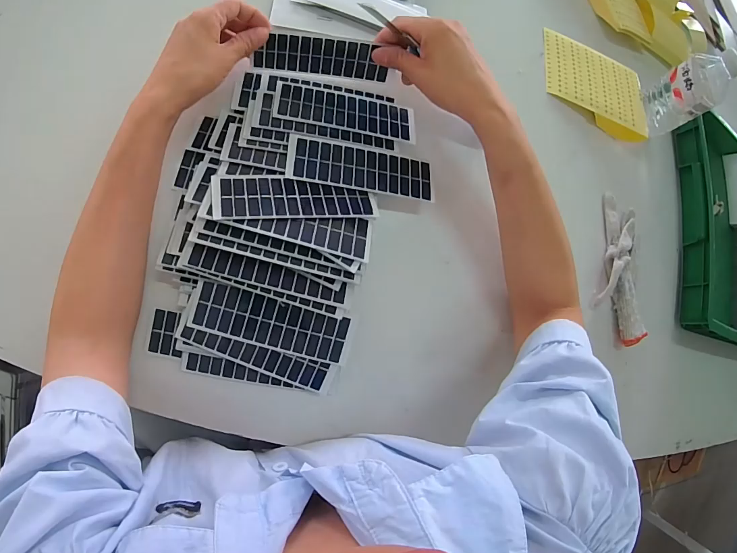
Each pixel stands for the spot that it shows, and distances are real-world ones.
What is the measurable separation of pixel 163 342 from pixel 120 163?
0.160m

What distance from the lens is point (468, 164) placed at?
402 millimetres

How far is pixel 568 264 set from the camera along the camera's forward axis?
345 mm

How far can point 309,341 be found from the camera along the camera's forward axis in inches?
13.47

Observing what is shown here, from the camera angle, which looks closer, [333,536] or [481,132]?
[333,536]

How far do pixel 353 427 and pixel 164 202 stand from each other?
0.265 meters

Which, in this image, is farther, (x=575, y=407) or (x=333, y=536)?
(x=575, y=407)

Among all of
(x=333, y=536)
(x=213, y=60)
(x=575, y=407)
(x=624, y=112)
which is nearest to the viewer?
(x=333, y=536)

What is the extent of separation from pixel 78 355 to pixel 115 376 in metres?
0.035

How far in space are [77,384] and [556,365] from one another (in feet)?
1.090

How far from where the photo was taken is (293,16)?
361mm

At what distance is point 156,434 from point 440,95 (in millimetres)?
422

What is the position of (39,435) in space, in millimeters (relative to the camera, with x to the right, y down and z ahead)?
(-173, 95, 163)

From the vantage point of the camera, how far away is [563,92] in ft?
1.494

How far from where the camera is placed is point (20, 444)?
0.513 ft

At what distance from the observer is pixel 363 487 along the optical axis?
0.206 meters

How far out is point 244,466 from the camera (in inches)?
10.61

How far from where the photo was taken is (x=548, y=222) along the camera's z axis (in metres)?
0.330

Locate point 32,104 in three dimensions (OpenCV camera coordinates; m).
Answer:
(-0.336, -0.181, 0.298)

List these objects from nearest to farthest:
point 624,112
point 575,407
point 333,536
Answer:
point 333,536
point 575,407
point 624,112

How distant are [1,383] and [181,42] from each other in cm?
40.6

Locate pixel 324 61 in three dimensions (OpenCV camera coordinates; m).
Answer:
(-0.033, -0.210, 0.369)
